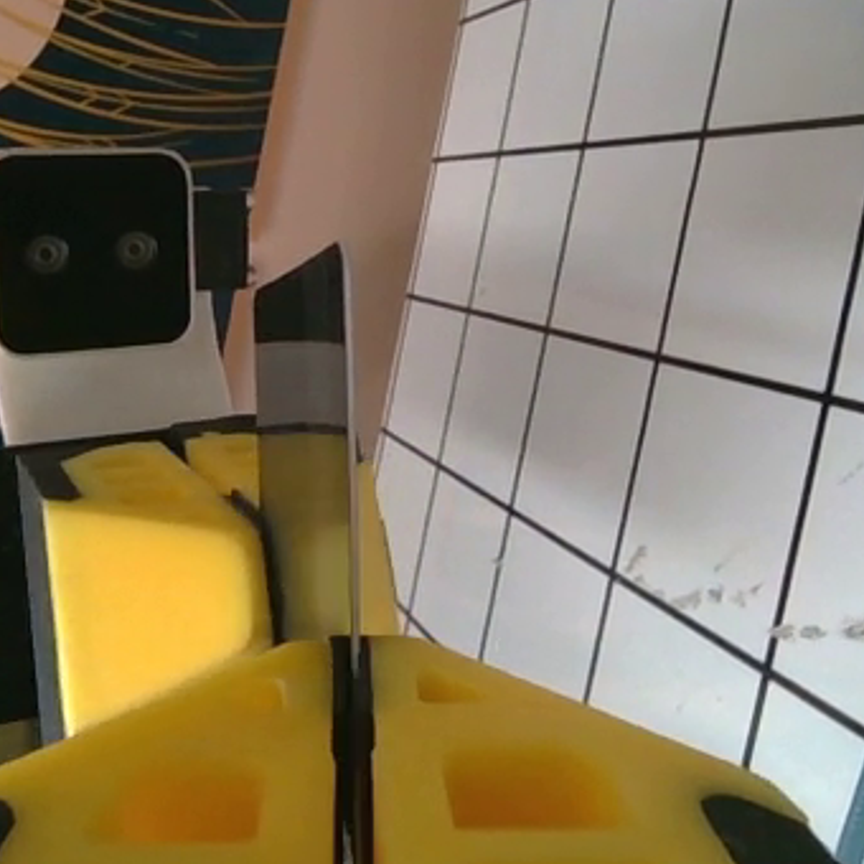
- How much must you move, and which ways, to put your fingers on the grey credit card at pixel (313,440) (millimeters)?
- 4 mm left, 17 mm up, 16 mm forward
